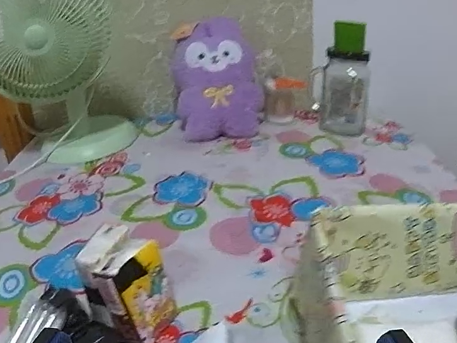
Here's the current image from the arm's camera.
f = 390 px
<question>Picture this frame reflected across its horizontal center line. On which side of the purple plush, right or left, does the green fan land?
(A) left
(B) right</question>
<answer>(A)</answer>
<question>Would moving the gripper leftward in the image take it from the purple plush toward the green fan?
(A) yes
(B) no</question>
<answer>(A)</answer>
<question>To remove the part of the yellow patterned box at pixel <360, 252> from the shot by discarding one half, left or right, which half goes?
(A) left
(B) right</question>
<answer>(B)</answer>
